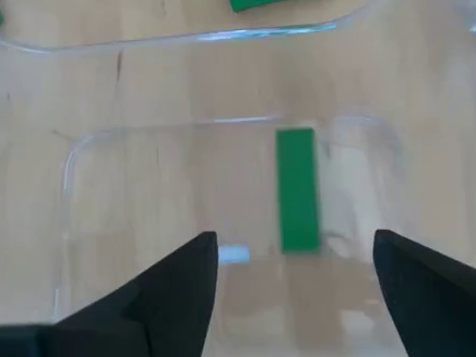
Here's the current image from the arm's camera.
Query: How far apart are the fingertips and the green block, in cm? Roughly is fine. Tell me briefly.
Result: approx 13 centimeters
